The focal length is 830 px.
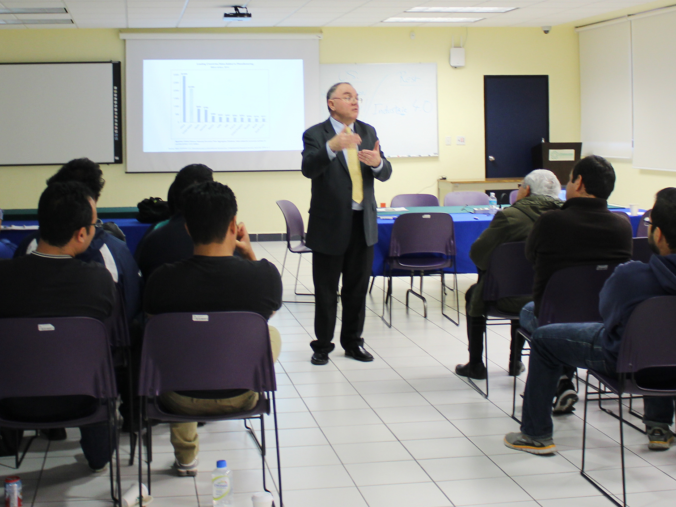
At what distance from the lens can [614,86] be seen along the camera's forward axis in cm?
1070

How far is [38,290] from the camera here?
268cm

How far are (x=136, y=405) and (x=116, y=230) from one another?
37.2 inches

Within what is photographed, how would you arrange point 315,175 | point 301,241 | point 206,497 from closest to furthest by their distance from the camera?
point 206,497, point 315,175, point 301,241

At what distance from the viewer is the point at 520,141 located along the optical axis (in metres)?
11.4

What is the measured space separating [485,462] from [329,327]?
1703 mm

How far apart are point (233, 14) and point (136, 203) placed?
9.44ft

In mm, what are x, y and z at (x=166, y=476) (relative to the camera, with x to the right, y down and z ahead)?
(-670, 873, 3199)

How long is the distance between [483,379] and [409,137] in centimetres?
678

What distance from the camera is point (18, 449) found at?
3.31 metres

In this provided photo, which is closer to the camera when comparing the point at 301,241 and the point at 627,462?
the point at 627,462

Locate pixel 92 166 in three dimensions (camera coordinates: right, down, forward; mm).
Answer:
(-1222, -433, 4023)

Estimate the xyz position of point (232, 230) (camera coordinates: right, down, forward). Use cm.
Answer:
(-38, -8, 292)

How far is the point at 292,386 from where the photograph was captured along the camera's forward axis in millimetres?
4410

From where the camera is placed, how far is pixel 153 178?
10391mm

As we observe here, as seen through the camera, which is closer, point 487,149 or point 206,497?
point 206,497

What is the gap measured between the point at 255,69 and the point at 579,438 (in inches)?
301

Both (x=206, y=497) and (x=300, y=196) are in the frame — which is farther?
(x=300, y=196)

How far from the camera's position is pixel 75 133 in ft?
33.1

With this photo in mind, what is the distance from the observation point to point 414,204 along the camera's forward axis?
304 inches

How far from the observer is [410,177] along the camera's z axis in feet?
36.3

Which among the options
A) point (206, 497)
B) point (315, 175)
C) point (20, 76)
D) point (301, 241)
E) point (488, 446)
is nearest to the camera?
point (206, 497)

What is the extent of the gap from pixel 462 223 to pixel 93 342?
414cm
